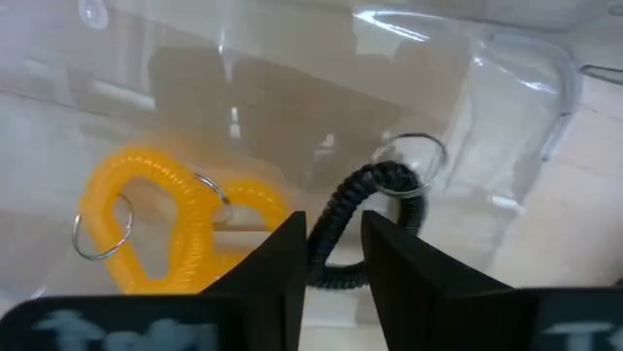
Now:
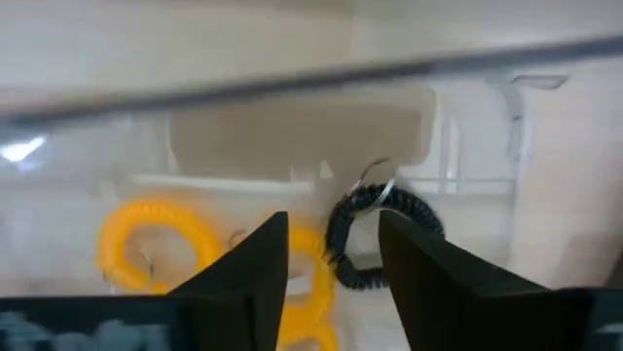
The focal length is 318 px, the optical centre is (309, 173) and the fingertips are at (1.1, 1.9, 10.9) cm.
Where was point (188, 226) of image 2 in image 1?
[176, 182]
